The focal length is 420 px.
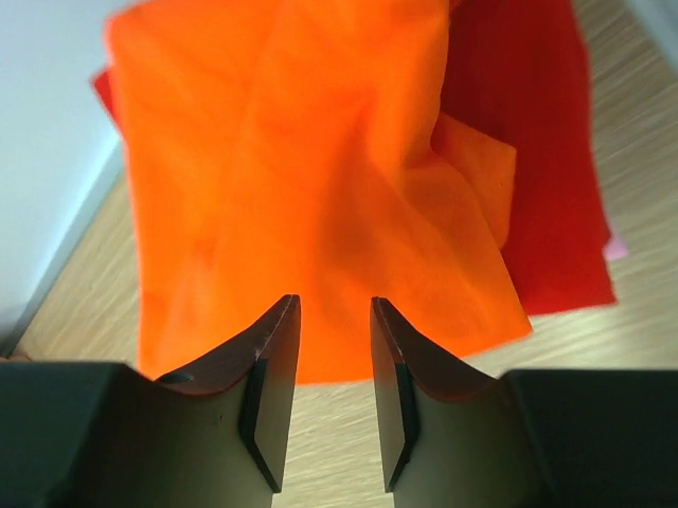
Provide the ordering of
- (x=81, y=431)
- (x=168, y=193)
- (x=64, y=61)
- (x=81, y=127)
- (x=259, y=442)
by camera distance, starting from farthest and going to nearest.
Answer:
1. (x=81, y=127)
2. (x=64, y=61)
3. (x=168, y=193)
4. (x=259, y=442)
5. (x=81, y=431)

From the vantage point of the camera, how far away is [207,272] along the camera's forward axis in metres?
0.216

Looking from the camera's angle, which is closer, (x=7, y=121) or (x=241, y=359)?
(x=241, y=359)

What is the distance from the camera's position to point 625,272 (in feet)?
0.718

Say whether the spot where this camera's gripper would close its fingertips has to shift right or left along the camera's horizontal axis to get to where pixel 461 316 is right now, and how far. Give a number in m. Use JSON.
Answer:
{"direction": "right", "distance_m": 0.052}

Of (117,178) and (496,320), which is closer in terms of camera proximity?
(496,320)

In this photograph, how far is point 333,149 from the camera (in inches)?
6.84

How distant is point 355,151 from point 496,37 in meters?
0.072

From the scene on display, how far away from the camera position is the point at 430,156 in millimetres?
160

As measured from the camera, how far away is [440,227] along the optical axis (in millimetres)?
161

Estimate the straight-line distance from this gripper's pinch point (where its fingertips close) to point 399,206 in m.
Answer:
0.047

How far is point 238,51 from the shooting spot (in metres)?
0.188

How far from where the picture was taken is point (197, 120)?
0.205 meters

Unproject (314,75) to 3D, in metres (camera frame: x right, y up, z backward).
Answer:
(-0.011, 0.072, -0.166)

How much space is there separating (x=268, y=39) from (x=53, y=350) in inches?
27.94

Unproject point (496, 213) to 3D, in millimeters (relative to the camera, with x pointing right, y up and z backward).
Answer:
(63, 16, -167)

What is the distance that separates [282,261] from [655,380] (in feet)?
0.536

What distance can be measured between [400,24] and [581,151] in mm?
85

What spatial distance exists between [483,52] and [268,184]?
105mm

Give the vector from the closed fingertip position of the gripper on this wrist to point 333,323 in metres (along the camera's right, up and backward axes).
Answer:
(0.000, -0.013, -0.034)

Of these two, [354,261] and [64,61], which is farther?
[64,61]

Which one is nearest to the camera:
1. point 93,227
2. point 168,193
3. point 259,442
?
point 259,442

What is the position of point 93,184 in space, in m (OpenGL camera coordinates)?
(-0.288, 0.081, -0.481)

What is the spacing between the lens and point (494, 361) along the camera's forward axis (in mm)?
273

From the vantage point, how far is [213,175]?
20.8 cm

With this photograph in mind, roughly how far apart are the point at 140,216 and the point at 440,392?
228 mm

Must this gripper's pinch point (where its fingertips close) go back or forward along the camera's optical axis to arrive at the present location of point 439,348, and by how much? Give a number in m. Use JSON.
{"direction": "back", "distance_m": 0.056}
